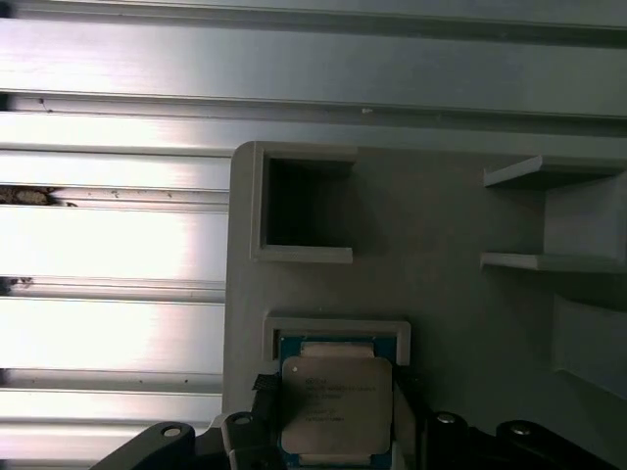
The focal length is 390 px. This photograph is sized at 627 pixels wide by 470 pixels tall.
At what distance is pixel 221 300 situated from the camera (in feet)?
0.549

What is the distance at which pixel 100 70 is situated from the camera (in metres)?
0.164

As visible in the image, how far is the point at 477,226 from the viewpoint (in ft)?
0.535

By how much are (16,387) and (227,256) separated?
111 millimetres

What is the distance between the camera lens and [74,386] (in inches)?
6.59

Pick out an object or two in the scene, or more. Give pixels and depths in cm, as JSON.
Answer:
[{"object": "cpu", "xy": [335, 403], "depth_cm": 14.4}]

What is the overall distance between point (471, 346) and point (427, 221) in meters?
0.056

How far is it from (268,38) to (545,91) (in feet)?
0.405

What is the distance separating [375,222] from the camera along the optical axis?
0.162 m

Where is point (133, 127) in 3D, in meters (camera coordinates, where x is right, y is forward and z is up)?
(-0.077, 0.165, 0.048)

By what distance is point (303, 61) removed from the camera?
16.6cm

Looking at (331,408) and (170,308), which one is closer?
(331,408)

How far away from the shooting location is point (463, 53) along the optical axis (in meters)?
0.168

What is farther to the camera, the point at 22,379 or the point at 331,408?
the point at 22,379

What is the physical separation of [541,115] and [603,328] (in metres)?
0.093

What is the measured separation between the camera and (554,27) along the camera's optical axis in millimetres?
170

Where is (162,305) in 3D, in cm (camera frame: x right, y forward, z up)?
(-6.5, 16.7, -2.8)
